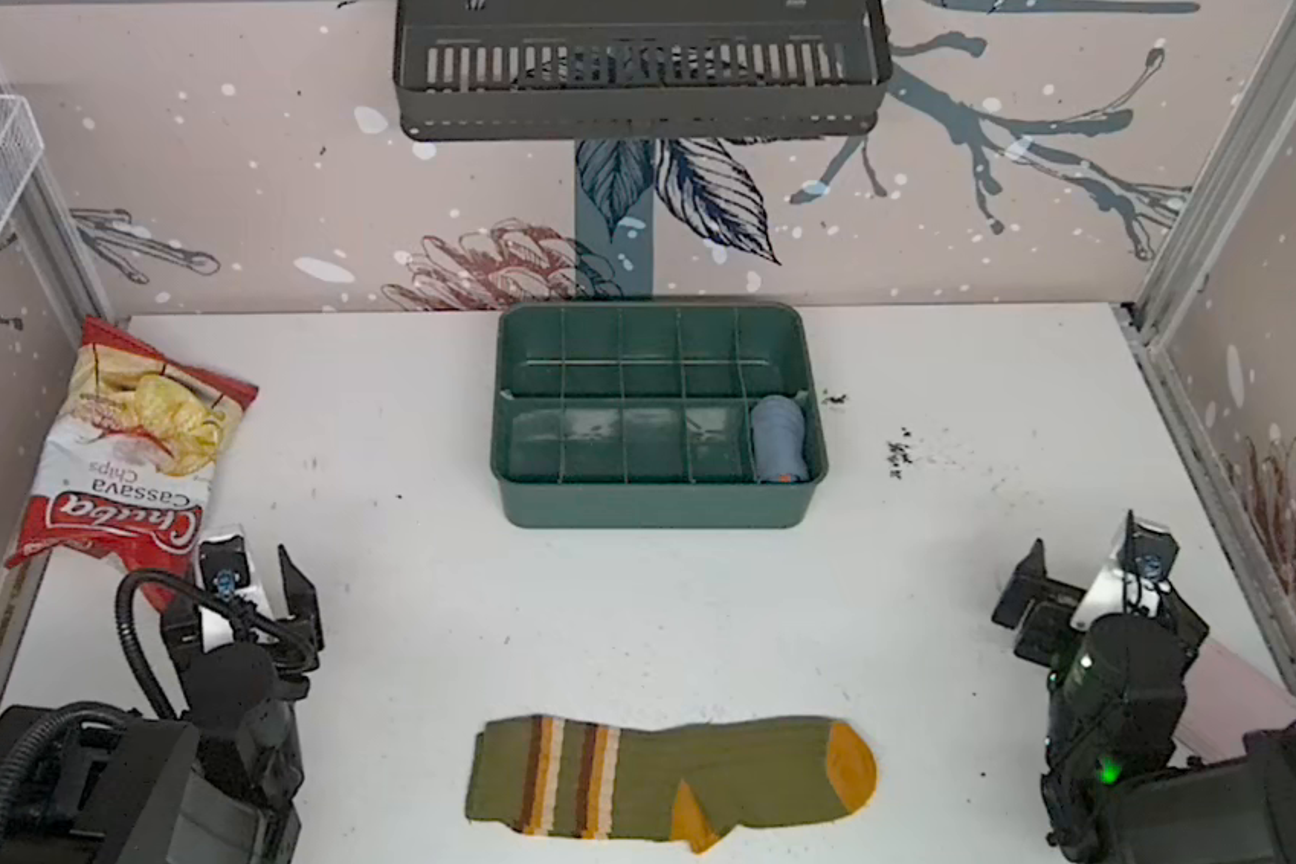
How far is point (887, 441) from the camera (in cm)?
112.2
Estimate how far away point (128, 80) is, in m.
1.045
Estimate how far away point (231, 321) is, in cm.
123.1
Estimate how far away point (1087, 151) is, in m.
1.113
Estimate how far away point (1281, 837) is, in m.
0.504
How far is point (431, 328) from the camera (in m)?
1.250
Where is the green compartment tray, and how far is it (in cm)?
(611, 414), 110.8 cm
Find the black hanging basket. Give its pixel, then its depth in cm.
(481, 55), 95.3 cm
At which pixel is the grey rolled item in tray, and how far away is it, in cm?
(779, 429), 104.4 cm
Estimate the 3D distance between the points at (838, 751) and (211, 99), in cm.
82.1
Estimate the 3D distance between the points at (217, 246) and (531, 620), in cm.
54.7
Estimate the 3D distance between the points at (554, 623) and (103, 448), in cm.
44.9
